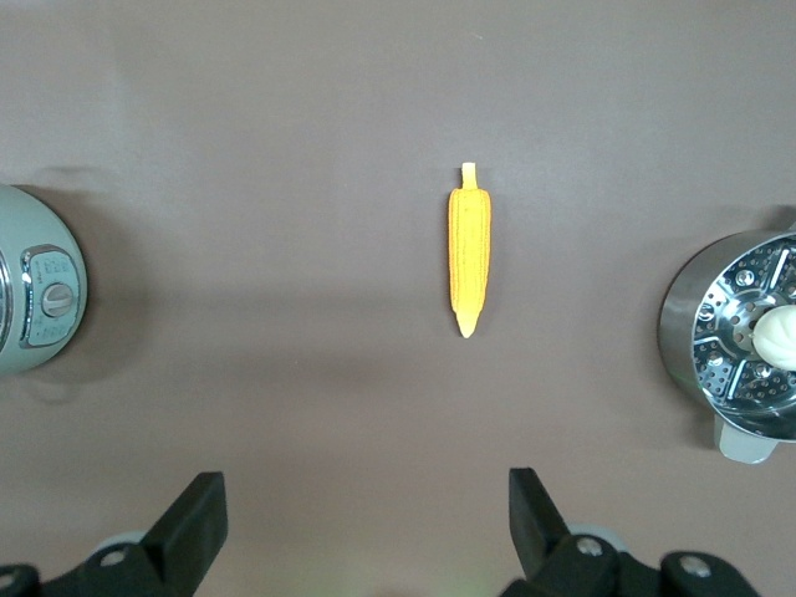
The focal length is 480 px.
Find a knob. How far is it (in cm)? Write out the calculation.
Position in the image: (59, 297)
Opposite edges: (57, 284), (57, 316)
Apparent size = 316 - 284 = 32 px
Real size ~ 3.9 cm
Distance from the camera = focal length * real size / apparent size = 480 * 3.9 / 32 = 58.5 cm
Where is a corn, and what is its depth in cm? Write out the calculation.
Position in the image: (468, 205)
Opposite edges: (470, 163), (470, 335)
Apparent size = 335 - 163 = 172 px
Real size ~ 21.0 cm
Distance from the camera = focal length * real size / apparent size = 480 * 21.0 / 172 = 58.6 cm
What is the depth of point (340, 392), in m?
0.648
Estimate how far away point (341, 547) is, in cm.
68.5
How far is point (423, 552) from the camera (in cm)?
67.8
